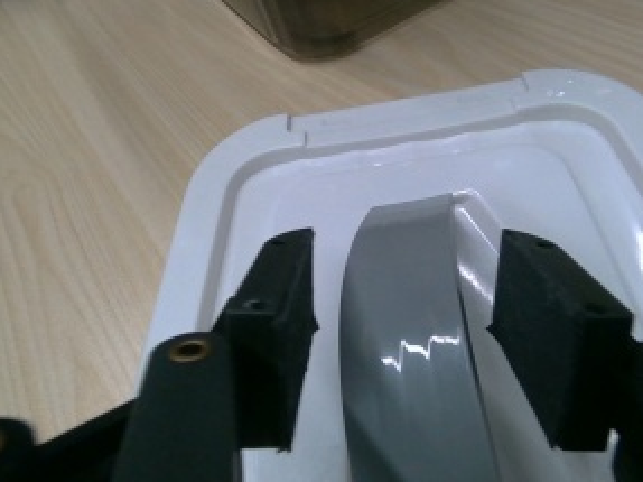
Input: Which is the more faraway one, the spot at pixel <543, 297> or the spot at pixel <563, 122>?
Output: The spot at pixel <563, 122>
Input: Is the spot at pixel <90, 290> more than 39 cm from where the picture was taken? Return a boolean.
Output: False
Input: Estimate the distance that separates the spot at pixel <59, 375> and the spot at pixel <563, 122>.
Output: 19.5 cm
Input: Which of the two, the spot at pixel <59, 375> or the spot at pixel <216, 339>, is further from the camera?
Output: The spot at pixel <59, 375>
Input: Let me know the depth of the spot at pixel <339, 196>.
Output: 17.6 cm
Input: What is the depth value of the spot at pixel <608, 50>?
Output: 19.2 cm
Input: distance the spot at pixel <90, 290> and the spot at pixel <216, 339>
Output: 12.9 cm
